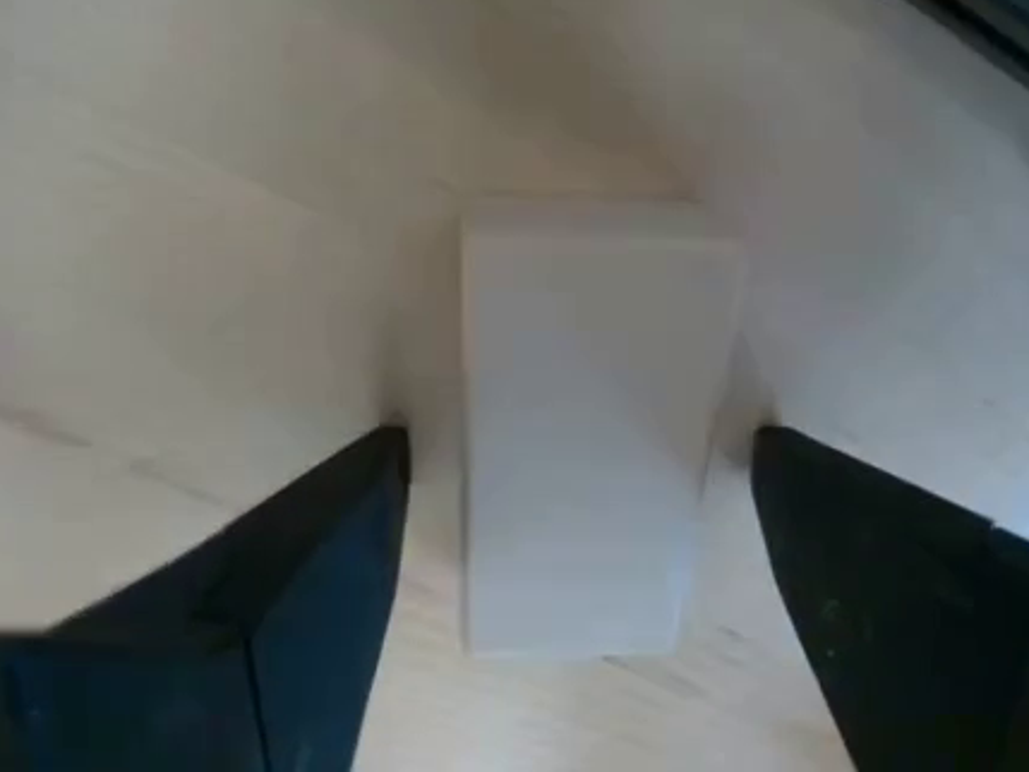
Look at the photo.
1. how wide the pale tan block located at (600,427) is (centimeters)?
Around 3.1 centimeters across.
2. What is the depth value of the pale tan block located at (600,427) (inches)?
It's roughly 3.8 inches from the lens.
